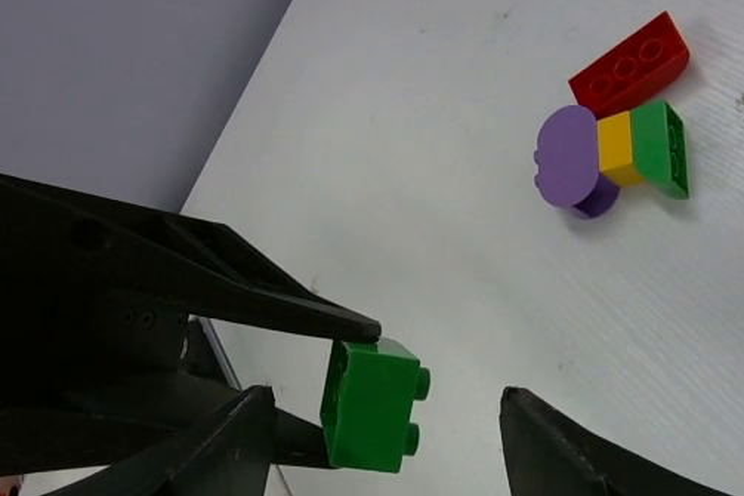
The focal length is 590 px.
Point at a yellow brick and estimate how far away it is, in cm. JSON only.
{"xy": [616, 151], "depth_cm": 32.4}
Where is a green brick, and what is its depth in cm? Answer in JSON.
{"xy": [376, 381], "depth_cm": 15.3}
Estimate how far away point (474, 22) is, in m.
0.448
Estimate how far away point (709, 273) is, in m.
0.312
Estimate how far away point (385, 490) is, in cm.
44.3
